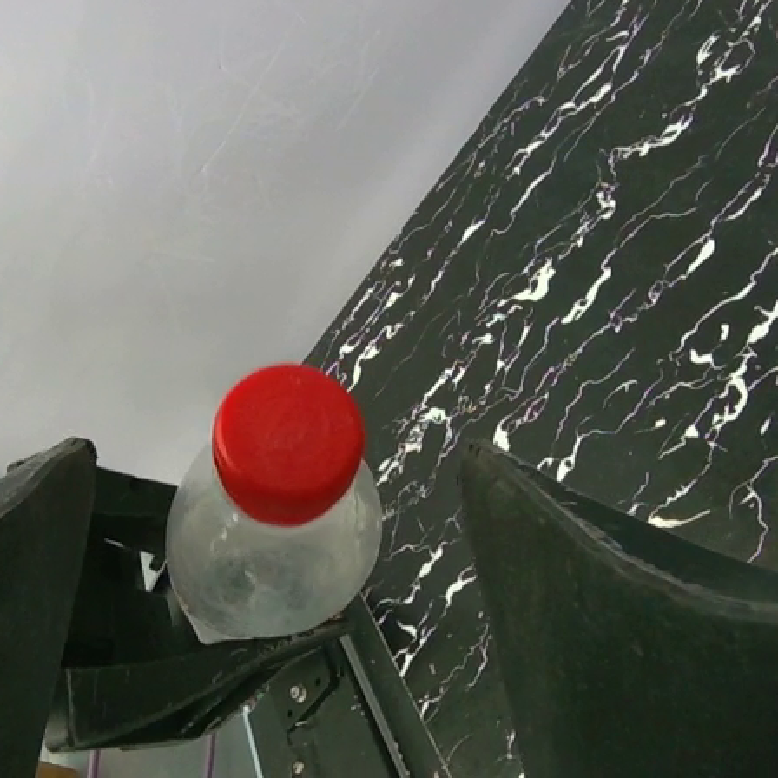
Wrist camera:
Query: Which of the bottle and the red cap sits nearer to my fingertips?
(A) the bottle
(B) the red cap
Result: (B)
